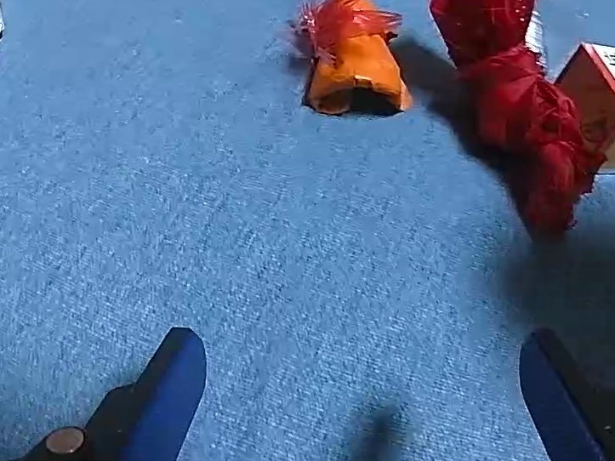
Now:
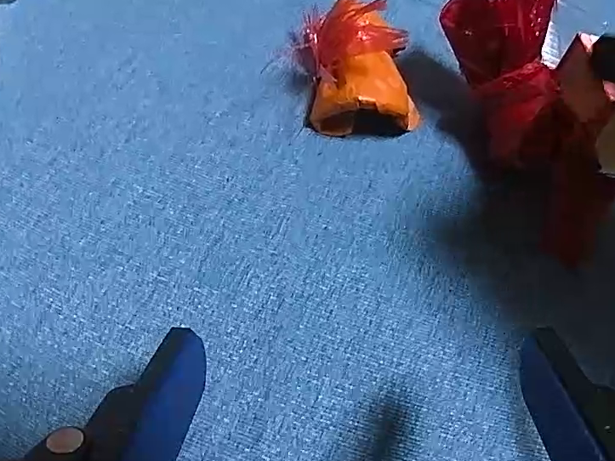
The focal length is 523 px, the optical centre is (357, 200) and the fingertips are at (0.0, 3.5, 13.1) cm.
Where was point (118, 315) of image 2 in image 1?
[126, 275]
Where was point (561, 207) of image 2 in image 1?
[546, 183]
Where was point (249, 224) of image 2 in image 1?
[251, 192]
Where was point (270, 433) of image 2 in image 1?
[271, 385]
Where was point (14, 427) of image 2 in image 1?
[20, 384]
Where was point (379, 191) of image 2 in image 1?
[373, 164]
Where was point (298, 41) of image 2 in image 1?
[295, 26]
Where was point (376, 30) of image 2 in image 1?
[370, 14]
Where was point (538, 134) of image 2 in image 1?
[524, 115]
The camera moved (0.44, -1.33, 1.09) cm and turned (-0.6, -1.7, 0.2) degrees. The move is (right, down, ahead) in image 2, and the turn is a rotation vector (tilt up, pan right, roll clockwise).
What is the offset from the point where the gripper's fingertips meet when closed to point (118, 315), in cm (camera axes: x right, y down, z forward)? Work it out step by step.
Same point in image 1: (126, 275)
Lens distortion: too large to triangulate
Depth ≈ 15.4 cm
Right of the camera ≈ -7.7 cm
Down from the camera ≈ 3.7 cm
Offset = (right, down, depth) − fingertips = (-7.7, 3.7, 15.4) − (0.0, 3.5, 13.1) = (-7.7, 0.2, 2.3) cm
Between the fingers? no
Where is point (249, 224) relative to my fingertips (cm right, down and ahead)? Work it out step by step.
Same point in image 1: (251, 192)
Lens distortion: small
With the camera's turn undone = (251, 192) rotated by (0.6, 1.7, -0.2) degrees = (267, 187)
Shift in y = 187 − 224 = -37 px
Pixels from centre = 187 − 200 = -13 px
Depth = (focal length × move down − pixels from centre × move ahead) ÷ shift = (523 × (-1.33) − (-13) × 1.09) ÷ (-37) = (-695.59 − (-14.17)) ÷ (-37) = -681.42 ÷ (-37) = 18.4 cm
Right of the camera = (x − centre x) × depth ÷ focal length = (249 − 357) × 18.4 ÷ 523 = -3.8 cm
Down from the camera = (y − centre y) × depth ÷ focal length = (224 − 200) × 18.4 ÷ 523 = 0.8 cm
Offset = (right, down, depth) − fingertips = (-3.8, 0.8, 18.4) − (0.0, 3.5, 13.1) = (-3.8, -2.7, 5.3) cm
Between the fingers? no
